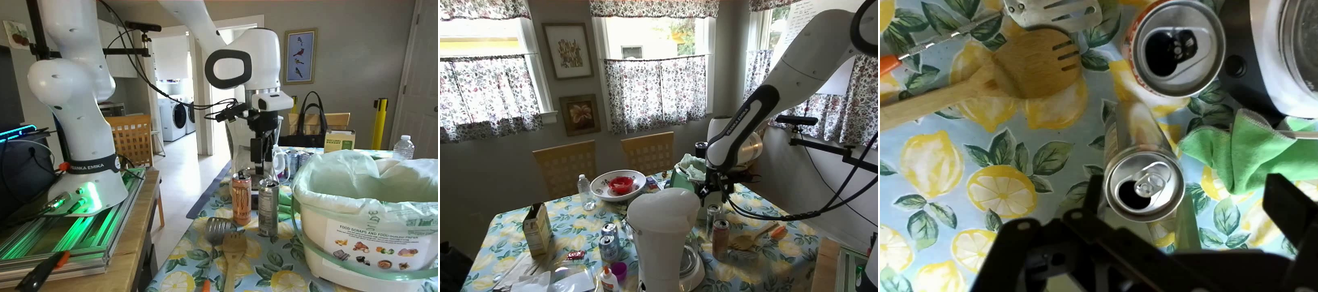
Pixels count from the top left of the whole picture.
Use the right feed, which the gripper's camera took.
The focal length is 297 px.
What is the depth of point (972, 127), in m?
0.334
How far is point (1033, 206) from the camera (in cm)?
37.7
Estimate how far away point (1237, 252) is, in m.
0.097
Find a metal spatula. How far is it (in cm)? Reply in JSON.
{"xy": [1060, 13], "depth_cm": 28.2}
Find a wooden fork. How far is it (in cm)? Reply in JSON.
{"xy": [1030, 64], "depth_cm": 30.6}
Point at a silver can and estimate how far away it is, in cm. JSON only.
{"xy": [1145, 186], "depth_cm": 19.6}
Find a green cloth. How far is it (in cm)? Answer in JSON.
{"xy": [1254, 153], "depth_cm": 30.0}
